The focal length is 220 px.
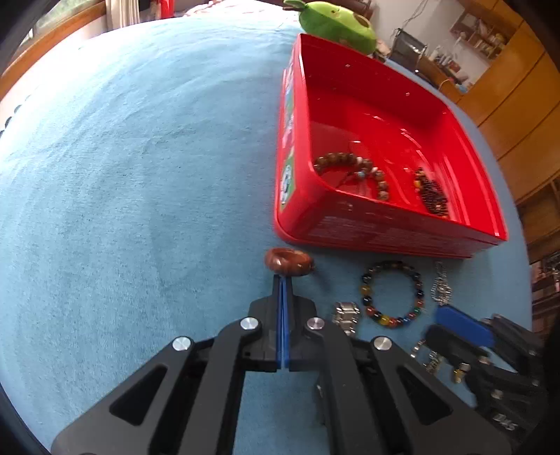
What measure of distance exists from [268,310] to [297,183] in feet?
0.192

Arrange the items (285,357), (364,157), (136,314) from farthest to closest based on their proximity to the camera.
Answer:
(364,157) > (136,314) > (285,357)

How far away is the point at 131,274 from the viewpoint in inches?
4.00

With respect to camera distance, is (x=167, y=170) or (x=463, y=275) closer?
(x=167, y=170)

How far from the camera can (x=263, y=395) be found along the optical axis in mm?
96

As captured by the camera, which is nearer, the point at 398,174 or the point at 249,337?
the point at 249,337

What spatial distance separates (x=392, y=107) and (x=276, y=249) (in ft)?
0.850

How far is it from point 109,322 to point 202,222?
0.287 ft

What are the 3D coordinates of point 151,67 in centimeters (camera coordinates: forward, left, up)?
(17.3, 16.3, 20.4)

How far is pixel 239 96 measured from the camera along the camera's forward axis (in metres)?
0.175

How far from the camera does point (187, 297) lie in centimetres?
10.7

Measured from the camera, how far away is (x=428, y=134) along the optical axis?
0.810ft

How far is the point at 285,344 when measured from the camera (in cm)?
7.3

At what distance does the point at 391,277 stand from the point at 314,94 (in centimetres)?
20.4

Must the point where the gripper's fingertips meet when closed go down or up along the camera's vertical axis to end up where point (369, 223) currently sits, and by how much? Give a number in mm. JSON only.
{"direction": "up", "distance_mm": 39}

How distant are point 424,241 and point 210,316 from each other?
5.86 inches

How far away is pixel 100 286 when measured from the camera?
0.092 m

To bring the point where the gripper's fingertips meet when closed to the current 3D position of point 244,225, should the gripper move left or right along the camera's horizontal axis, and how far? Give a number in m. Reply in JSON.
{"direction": "left", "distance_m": 0.023}

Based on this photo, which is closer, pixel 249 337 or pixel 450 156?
pixel 249 337

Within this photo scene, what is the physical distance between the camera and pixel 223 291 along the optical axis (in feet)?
0.373

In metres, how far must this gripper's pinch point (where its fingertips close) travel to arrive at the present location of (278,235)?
0.032

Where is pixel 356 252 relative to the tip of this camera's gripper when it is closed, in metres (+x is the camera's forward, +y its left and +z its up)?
(0.015, -0.053, 0.019)

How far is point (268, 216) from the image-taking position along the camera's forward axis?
0.453ft

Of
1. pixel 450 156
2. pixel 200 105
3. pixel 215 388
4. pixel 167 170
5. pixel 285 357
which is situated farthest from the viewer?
pixel 450 156

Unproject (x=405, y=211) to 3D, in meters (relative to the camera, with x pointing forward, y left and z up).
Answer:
(0.097, -0.063, 0.010)

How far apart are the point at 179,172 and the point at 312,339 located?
129mm

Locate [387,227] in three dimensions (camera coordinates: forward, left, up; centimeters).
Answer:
(11.3, -6.1, 0.2)
